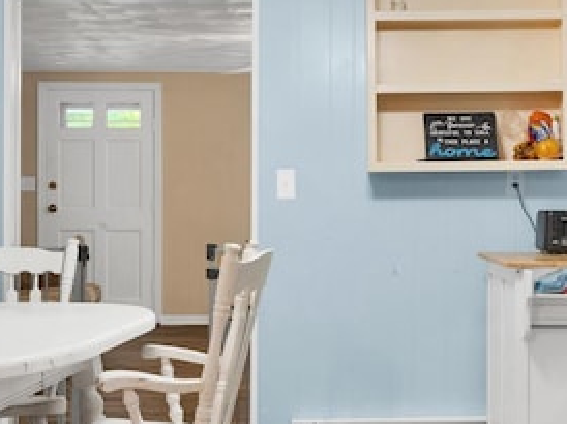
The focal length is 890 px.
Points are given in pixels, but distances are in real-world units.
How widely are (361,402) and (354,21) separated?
1.62 metres

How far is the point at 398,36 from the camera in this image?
147 inches

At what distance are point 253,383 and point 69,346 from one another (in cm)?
181

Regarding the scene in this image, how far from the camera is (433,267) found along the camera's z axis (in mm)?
3746

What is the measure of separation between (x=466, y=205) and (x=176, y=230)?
164 inches

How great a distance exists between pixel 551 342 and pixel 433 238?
0.91 metres

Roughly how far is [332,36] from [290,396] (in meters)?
1.54

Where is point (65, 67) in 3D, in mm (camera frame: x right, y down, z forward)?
(-1720, -1148, 7316)

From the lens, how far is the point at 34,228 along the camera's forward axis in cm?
746

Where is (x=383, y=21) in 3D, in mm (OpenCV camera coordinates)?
(415, -780, 3642)

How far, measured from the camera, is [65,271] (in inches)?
121

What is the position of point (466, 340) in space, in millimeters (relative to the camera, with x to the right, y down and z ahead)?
(781, 547, 3711)

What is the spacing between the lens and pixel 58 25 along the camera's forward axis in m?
5.73

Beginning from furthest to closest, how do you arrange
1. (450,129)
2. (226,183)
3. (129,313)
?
(226,183) > (450,129) > (129,313)

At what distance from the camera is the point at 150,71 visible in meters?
7.50

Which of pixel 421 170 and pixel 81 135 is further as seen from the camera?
pixel 81 135

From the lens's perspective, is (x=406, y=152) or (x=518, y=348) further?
(x=406, y=152)

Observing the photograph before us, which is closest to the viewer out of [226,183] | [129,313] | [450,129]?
[129,313]

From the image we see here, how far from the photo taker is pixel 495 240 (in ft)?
12.2

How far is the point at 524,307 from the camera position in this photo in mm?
2952

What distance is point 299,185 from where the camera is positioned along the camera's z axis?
3792mm

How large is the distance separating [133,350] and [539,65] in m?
4.00

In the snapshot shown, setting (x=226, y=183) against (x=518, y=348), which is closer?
(x=518, y=348)
